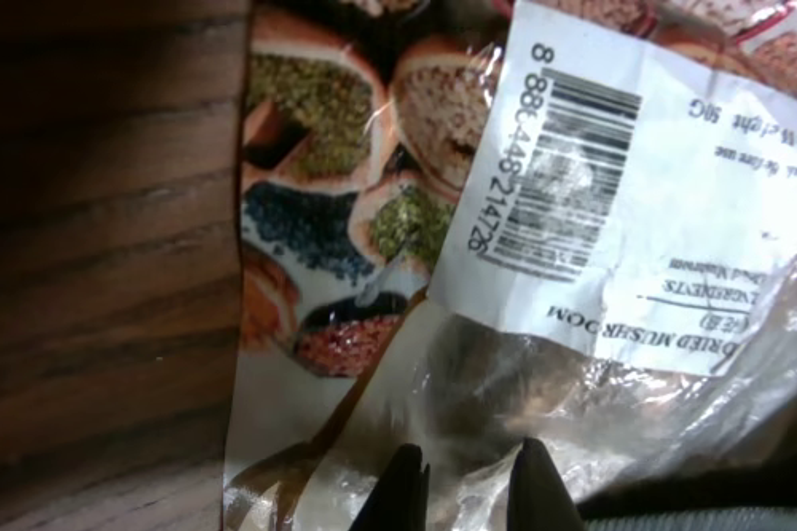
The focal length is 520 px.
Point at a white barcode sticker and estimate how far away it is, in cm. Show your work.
Pixel: (641, 209)
Opposite edges: (594, 354), (685, 60)
Apparent span = √((685 - 594)² + (354 - 60)²) = 308 px
Actual span ≈ 4.0 cm
Depth = focal length · actual span / apparent span = 520 · 4.0 / 308 = 6.8 cm
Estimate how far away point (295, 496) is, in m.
0.09
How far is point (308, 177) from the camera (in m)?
0.06
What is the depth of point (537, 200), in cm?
6.4
